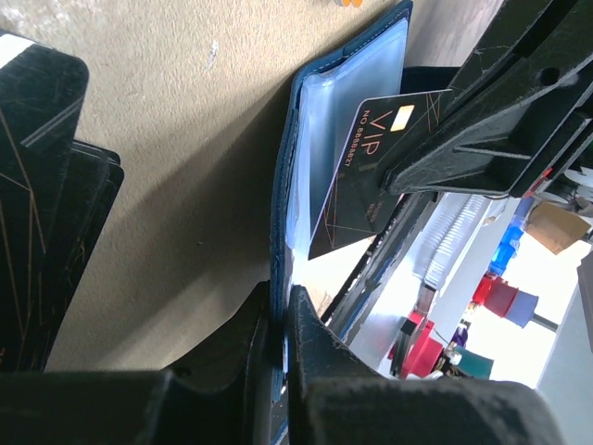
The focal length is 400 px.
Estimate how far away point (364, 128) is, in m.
0.148
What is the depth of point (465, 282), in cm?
258.3
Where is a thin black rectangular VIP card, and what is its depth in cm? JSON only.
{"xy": [391, 116], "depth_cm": 15.2}
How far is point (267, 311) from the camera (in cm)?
11.5
